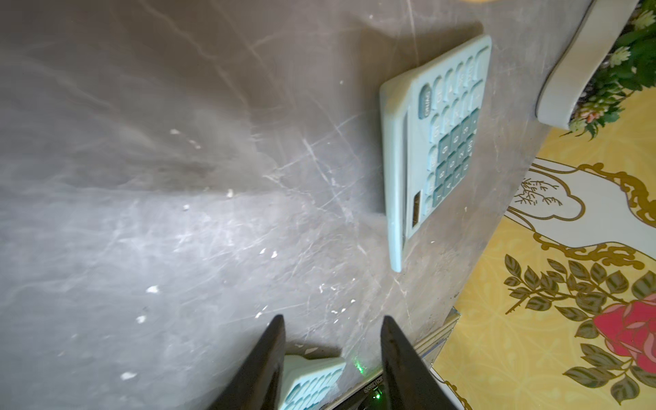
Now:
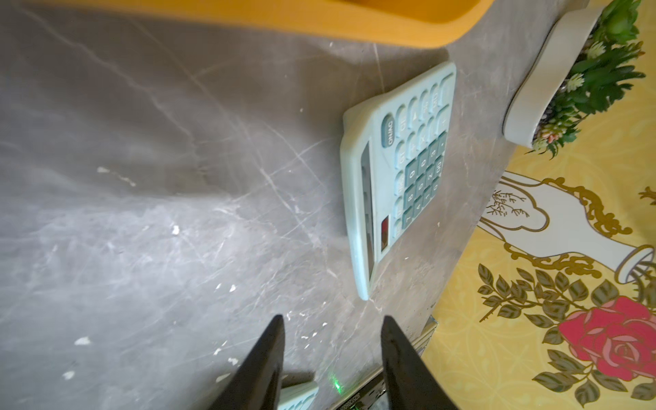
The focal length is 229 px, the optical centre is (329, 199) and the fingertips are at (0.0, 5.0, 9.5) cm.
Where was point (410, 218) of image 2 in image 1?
[440, 196]
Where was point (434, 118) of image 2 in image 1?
[468, 92]
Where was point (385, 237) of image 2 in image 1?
[416, 214]
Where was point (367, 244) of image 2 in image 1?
[402, 215]
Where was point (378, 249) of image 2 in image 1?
[410, 224]
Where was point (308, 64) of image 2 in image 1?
[350, 36]
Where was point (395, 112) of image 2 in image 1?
[432, 83]
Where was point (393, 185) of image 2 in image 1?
[427, 159]
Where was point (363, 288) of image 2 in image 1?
[396, 259]
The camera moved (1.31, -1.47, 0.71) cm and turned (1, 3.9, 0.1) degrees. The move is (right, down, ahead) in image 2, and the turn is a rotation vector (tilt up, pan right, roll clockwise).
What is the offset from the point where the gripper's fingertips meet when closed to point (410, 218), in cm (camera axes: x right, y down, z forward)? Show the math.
Same point in image 1: (440, 196)
Lens distortion: small, but non-square pixels can throw off triangulation
Depth: about 20.5 cm
Right of the camera = (x - centre x) * depth / focal length = (410 - 329) * 20.5 / 229 = 7.3 cm
Down from the camera = (y - centre y) * depth / focal length = (218 - 199) * 20.5 / 229 = 1.7 cm
From the fingertips = (right, down, depth) - fingertips = (7.3, 1.7, 20.5) - (0.0, 5.0, 9.5) = (7.3, -3.3, 11.0) cm
Would closing now pinch that exact spot? no
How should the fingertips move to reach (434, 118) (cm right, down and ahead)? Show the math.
Same point in image 1: (468, 92)
Lens distortion: small, but non-square pixels can throw off triangulation
Depth: about 17.1 cm
Right of the camera: about 7.8 cm
Down from the camera: about -5.7 cm
From the fingertips = (right, down, depth) - fingertips = (7.8, -5.7, 17.1) - (0.0, 5.0, 9.5) = (7.8, -10.7, 7.6) cm
Would closing now pinch that exact spot? no
